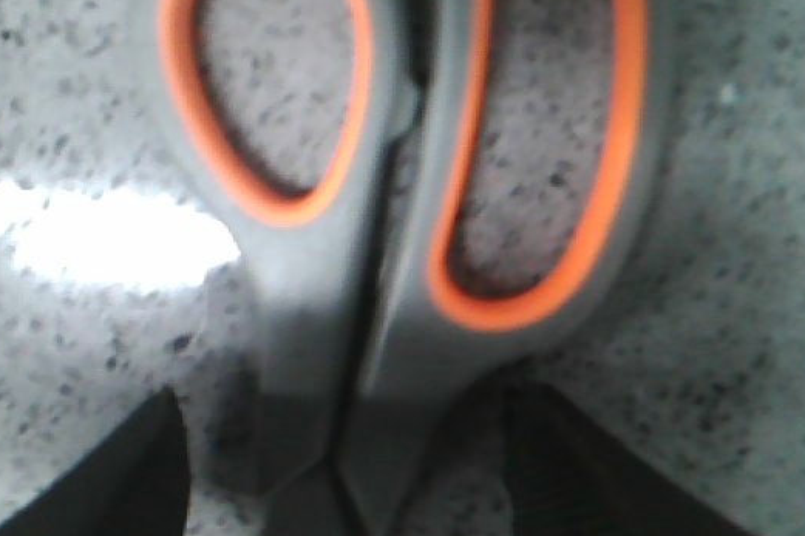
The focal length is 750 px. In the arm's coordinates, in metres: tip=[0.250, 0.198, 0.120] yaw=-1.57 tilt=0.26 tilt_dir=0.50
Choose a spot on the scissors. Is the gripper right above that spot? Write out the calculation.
Scissors: pixel (366, 365)
Spot straight below the gripper: (365, 431)
Error right in the image ≈ 0.001 m
Error up in the image ≈ 0.011 m
Image right, in the arm's axes = (cos(yaw), sin(yaw)) = (cos(-1.57), sin(-1.57)) = (0.001, -1.000)
Image up, in the arm's axes = (-sin(yaw), cos(yaw)) = (1.000, 0.001)
Move = error right × image right + error up × image up = 0.001 × (0.001, -1.000) + 0.011 × (1.000, 0.001) = (0.011, -0.001) m
Goal = tip + move = (0.250, 0.198) + (0.011, -0.001) = (0.261, 0.197) m
Length of the move = √(0.011² + (-0.001)²) = 0.011 m
Lined up (within 0.02 m)? 0.011 < 0.02, so yes
